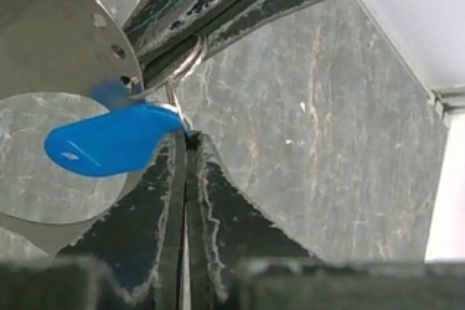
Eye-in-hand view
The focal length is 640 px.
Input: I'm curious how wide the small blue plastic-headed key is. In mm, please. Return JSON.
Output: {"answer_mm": 17}
